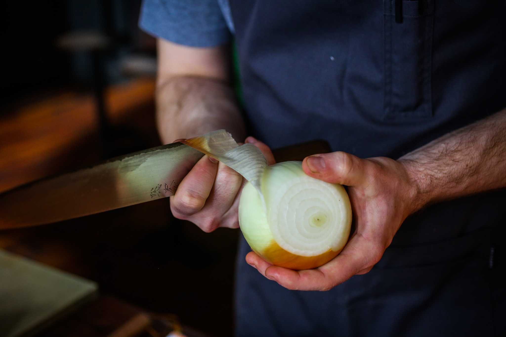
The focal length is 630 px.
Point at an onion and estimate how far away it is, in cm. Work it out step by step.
Position in the image: (283, 205)
Edges: (200, 136), (336, 254)
Span in the image = √((336 - 200)² + (254 - 136)²) = 180 px
Physical span ≈ 14.0 cm
Depth = focal length · physical span / span in the image = 630 · 14.0 / 180 = 49.0 cm
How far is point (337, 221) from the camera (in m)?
0.493
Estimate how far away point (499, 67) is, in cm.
57.9
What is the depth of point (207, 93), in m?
0.720
